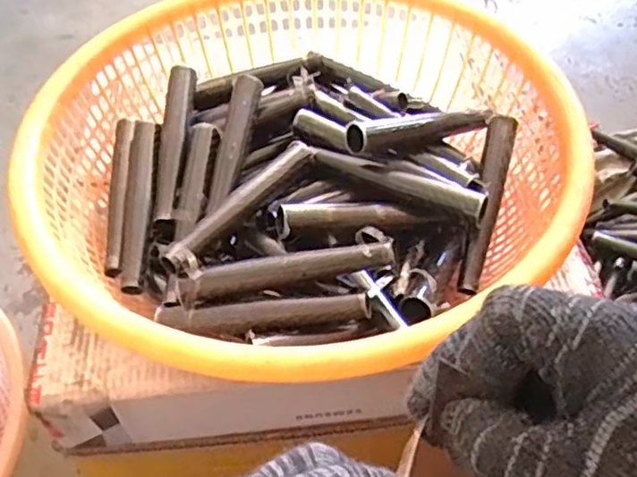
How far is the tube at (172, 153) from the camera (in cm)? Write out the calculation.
Edge pixels: (184, 66), (160, 221)
Actual span ≈ 12.9 cm
Span in pixels = sqrt((184 - 160)^2 + (221 - 66)^2) = 157 px
Focal length ≈ 650 px
Depth = focal length * actual span / span in pixels = 650 * 12.9 / 157 = 53.4 cm
